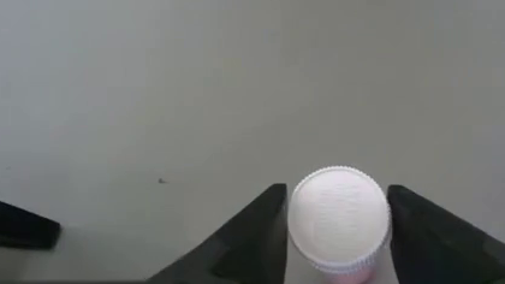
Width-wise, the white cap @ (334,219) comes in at 2.6 centimetres.
